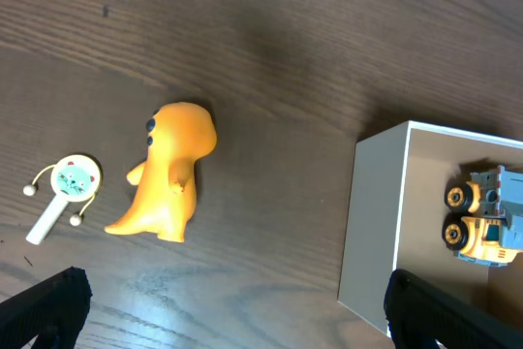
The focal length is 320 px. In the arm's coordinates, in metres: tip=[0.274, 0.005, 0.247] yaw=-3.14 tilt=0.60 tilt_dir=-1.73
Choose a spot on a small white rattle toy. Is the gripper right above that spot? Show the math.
Small white rattle toy: at (76, 173)
Spot straight below the gripper: (207, 236)
Gap right in the picture ~ -0.141 m
Gap up in the picture ~ 0.066 m
Picture right, in the arm's axes = (cos(yaw), sin(yaw)) = (cos(-3.14), sin(-3.14)) = (-1.000, -0.002)
Picture up, in the arm's axes = (-sin(yaw), cos(yaw)) = (0.002, -1.000)
Move = gap right * picture right + gap up * picture up = -0.141 * (-1.000, -0.002) + 0.066 * (0.002, -1.000) = (0.141, -0.066) m
New position = tip + move = (0.274, 0.005) + (0.141, -0.066) = (0.415, -0.061) m
Length of the move = sqrt(0.141**2 + (-0.066)**2) = 0.156 m
Lined up (within 0.02 m)? 0.156 >= 0.02, so no
